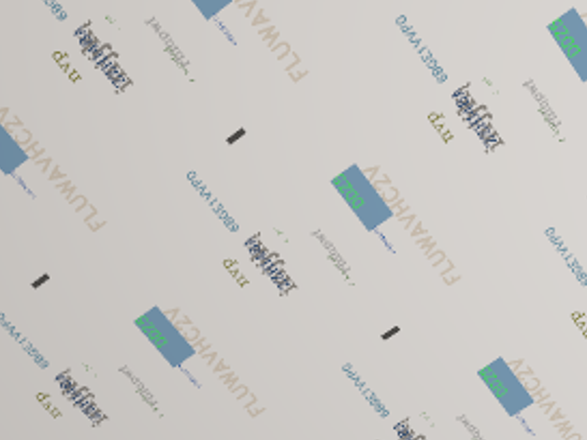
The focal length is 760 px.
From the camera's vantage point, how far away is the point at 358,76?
18.2cm

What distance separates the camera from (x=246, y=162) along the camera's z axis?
19.2 centimetres

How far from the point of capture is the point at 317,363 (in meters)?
0.204

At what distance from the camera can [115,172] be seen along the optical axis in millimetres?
197
